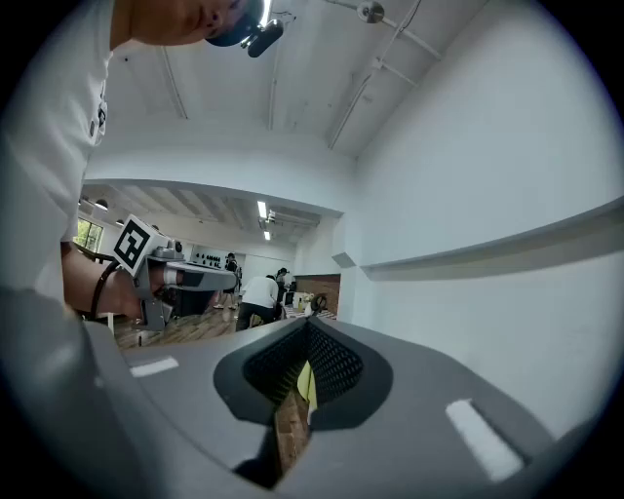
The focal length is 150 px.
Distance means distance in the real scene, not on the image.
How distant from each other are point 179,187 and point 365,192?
248.5 centimetres

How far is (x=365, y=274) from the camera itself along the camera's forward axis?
1.590 m

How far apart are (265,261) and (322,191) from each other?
4633mm

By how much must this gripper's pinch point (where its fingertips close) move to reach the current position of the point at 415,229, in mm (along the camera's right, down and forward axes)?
(769, -177, 807)

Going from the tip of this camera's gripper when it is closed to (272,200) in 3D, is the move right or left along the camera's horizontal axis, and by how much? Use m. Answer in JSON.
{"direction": "left", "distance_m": 0.457}

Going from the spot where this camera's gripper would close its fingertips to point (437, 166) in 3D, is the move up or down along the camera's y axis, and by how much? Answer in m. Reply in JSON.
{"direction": "up", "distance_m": 0.607}

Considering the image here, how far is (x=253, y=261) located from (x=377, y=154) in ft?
17.968

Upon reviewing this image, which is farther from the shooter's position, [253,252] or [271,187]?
[253,252]

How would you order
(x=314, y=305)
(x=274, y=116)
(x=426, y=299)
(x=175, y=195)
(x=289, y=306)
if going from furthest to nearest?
1. (x=175, y=195)
2. (x=289, y=306)
3. (x=274, y=116)
4. (x=314, y=305)
5. (x=426, y=299)

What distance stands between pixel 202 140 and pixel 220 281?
246.6 centimetres

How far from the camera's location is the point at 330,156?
1.970m

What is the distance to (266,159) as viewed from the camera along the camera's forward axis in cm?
171.3

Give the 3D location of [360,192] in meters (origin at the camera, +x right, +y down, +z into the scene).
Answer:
(0.685, -0.733, 1.852)

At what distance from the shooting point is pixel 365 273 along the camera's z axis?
1594 mm

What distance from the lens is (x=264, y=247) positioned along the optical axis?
19.226 feet

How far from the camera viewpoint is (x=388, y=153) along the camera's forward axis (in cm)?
130.6

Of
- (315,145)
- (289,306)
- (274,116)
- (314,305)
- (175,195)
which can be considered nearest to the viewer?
(314,305)

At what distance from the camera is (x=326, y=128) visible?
70.77 inches

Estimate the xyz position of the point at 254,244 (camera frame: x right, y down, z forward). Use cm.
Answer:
(-222.4, -10.9, 578.5)

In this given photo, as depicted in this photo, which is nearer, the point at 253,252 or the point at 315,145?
the point at 315,145

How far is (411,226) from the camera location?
95.0 cm

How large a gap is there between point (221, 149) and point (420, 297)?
106.25 inches

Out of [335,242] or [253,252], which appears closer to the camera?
[335,242]

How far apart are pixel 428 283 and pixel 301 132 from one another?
2.476 metres

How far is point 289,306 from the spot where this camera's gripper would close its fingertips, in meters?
2.924

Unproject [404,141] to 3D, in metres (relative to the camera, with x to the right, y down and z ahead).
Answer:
(0.895, -0.994, 1.069)

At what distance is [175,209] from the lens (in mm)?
4669
